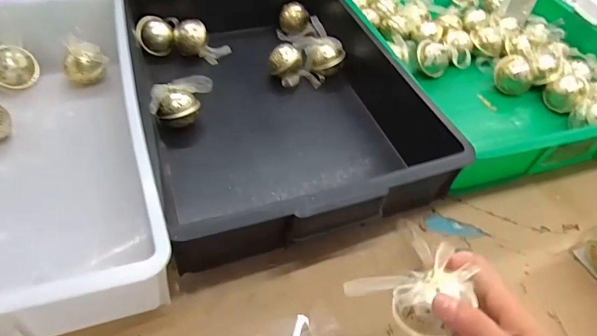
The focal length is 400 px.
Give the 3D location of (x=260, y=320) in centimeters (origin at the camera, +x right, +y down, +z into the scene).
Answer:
(-3.8, 15.3, 40.8)

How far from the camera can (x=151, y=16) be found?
26.38 inches

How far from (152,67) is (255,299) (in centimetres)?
44.0

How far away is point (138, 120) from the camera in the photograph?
1.430 ft

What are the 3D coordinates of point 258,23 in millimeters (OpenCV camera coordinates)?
(-74, -270, 740)

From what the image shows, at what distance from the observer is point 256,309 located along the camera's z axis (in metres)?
0.417

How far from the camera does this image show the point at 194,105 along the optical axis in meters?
0.558

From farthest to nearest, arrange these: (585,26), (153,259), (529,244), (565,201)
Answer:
(585,26) → (565,201) → (529,244) → (153,259)

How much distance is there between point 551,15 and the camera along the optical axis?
72.3 cm

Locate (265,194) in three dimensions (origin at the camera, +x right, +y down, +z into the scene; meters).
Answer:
(-0.042, 0.034, 0.504)

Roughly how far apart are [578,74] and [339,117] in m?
0.409

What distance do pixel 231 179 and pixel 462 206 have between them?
0.301 meters

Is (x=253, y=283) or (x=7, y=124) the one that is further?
(x=7, y=124)

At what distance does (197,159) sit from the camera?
54.6 centimetres

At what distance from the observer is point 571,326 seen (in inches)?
16.86

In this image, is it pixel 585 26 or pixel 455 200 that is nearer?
pixel 455 200

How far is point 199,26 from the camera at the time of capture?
25.88 inches

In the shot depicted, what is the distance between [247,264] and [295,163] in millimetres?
157

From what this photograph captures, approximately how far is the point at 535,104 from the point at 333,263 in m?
0.469

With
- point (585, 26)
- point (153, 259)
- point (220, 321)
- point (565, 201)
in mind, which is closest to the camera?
point (153, 259)

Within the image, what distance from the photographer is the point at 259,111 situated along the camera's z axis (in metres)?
0.629

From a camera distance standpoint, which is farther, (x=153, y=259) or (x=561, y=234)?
(x=561, y=234)

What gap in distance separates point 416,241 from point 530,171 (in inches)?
8.27
